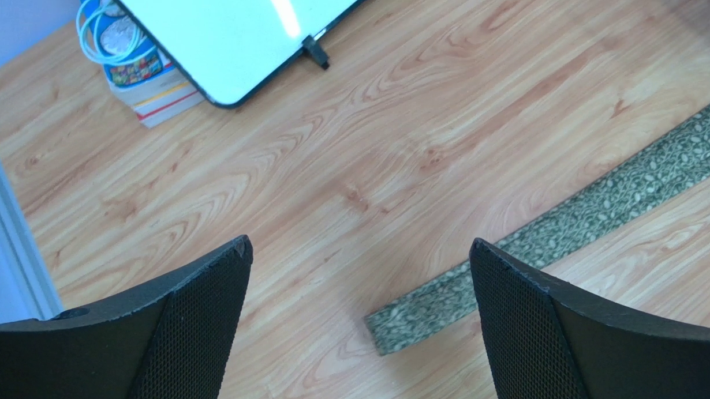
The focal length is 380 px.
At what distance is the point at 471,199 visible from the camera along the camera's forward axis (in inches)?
14.66

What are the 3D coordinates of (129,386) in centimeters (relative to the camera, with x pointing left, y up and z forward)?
(4.4, -3.6, 7.3)

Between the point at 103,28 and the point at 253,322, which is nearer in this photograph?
the point at 253,322

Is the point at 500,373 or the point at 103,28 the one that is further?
the point at 103,28

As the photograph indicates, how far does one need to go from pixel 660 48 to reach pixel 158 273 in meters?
0.578

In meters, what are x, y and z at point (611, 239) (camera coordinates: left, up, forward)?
(-0.243, -0.038, 0.347)

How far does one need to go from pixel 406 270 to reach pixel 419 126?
0.496 ft

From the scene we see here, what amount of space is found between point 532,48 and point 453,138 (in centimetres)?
13.4

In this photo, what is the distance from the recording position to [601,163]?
36.4 cm

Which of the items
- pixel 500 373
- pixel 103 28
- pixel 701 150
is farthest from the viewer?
pixel 103 28

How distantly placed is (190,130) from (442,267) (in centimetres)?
31.8

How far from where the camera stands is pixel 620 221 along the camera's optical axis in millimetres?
348

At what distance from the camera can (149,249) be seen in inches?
15.96

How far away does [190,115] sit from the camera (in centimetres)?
43.7

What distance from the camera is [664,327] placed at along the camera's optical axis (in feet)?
0.225

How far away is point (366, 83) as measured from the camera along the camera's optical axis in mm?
416

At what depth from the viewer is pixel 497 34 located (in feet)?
1.343

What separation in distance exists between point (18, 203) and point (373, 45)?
0.451 m

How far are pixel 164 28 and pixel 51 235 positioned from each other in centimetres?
26.7

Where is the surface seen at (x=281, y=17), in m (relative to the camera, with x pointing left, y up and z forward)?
(0.077, 0.193, 0.398)

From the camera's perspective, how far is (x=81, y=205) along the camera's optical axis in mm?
428

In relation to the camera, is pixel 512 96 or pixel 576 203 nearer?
pixel 576 203

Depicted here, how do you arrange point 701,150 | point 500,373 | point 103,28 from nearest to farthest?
1. point 500,373
2. point 701,150
3. point 103,28
